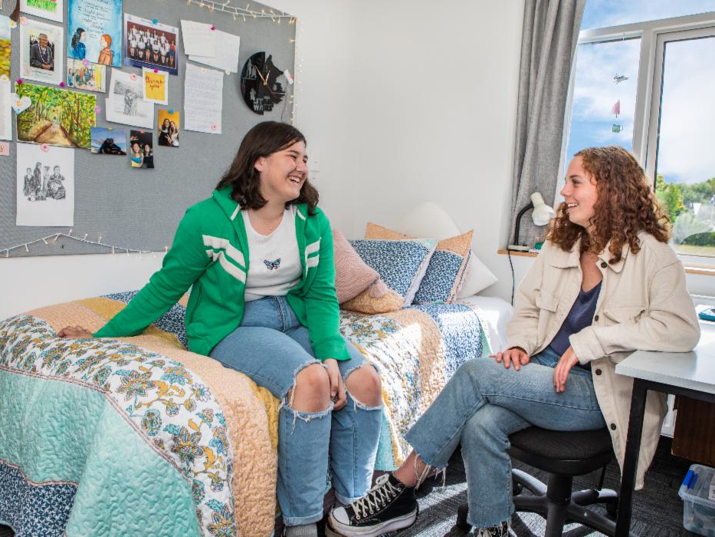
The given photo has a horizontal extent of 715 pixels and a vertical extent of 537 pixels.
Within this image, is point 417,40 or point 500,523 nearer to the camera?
point 500,523

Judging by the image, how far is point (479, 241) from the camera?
310 cm

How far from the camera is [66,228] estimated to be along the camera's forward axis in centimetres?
215

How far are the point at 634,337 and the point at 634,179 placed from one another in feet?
1.52

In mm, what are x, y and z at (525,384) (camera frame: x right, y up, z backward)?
(436, -302, -1491)

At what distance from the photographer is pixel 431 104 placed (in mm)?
3237

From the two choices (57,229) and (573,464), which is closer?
(573,464)

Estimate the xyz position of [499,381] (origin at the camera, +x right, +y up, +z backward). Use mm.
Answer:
(374, -298, -1513)

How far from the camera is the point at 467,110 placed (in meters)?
3.11

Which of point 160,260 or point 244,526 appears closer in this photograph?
point 244,526

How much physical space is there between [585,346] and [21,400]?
1.50m

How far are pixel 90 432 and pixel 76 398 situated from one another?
0.10 m

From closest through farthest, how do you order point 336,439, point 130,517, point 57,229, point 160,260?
point 130,517 < point 336,439 < point 57,229 < point 160,260

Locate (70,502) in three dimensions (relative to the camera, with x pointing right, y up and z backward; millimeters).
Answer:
(-715, -582, -1409)

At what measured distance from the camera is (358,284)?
235cm

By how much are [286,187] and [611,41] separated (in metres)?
2.05

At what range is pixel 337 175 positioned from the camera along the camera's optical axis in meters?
3.45

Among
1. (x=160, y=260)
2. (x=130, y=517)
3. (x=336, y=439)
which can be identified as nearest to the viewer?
(x=130, y=517)

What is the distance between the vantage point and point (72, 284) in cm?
220

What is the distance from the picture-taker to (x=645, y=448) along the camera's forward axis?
1.36 m

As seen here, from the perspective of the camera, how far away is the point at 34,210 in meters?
2.04

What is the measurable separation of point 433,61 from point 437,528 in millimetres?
2453

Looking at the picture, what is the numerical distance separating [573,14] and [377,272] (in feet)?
5.23
